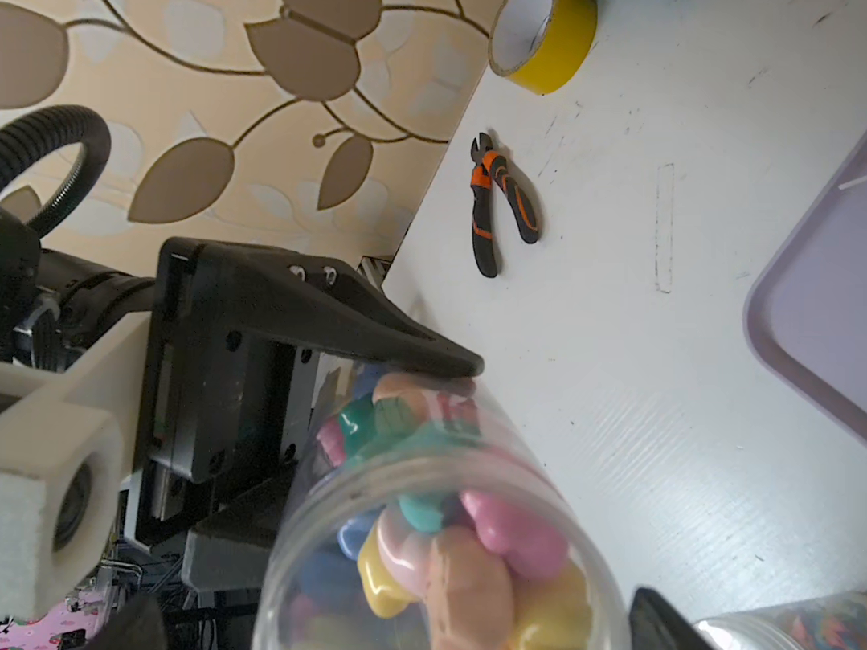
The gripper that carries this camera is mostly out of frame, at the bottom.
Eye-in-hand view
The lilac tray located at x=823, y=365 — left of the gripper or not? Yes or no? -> No
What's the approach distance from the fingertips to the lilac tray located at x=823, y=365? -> 185 mm
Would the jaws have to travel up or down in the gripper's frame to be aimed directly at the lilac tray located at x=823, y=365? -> Down
